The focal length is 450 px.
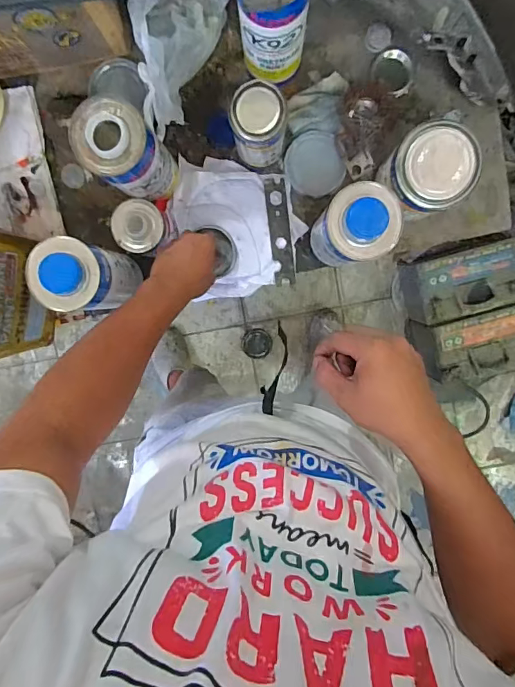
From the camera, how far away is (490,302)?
119.3 cm

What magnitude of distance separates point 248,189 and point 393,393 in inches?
16.19

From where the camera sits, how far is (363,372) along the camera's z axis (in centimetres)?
39.8

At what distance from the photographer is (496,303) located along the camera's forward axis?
119.1 cm

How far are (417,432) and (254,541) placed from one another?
16.6 cm

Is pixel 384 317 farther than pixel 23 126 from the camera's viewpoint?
Yes

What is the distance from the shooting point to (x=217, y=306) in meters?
1.431

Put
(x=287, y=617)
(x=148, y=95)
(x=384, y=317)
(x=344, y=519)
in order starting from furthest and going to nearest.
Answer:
1. (x=384, y=317)
2. (x=148, y=95)
3. (x=344, y=519)
4. (x=287, y=617)

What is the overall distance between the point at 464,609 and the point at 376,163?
0.576m

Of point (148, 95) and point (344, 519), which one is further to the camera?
point (148, 95)

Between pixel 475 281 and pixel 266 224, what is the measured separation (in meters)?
0.761

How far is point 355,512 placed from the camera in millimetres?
348

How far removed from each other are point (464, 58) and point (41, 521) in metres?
0.678

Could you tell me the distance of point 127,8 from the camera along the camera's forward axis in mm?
604

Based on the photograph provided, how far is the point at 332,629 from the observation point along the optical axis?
262 millimetres

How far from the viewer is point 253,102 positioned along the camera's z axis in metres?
0.540

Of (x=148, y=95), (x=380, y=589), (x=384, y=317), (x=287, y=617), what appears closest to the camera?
(x=287, y=617)

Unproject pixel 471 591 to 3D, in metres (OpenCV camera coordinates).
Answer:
(0.186, 0.216, 0.390)

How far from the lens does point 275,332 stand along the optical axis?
144.3 centimetres

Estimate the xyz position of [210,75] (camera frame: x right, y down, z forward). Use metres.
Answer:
(-0.070, -0.398, 0.668)

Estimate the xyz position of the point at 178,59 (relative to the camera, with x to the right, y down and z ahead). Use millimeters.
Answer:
(-110, -398, 631)

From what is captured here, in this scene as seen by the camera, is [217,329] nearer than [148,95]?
No

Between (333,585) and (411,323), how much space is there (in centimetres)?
120.7
